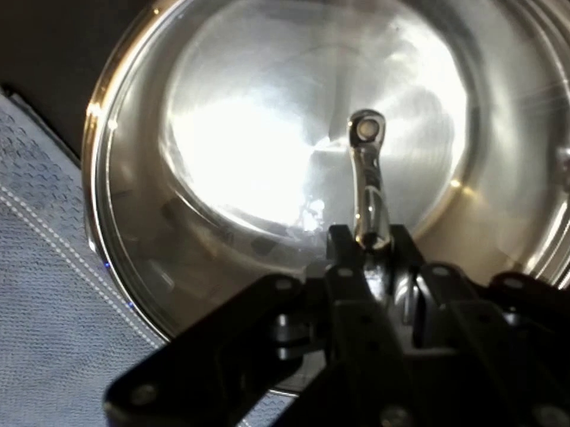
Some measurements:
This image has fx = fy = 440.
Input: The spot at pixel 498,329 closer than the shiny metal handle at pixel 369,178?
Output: Yes.
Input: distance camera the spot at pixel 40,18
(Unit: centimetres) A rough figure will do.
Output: Approximately 29 centimetres.
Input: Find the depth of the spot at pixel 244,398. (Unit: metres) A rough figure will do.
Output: It's 0.11 metres away.
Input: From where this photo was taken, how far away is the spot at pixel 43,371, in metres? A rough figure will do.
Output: Roughly 0.42 metres.
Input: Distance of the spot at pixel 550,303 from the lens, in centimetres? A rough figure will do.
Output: I'd estimate 11 centimetres.
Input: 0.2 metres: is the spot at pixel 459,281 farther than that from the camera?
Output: No.
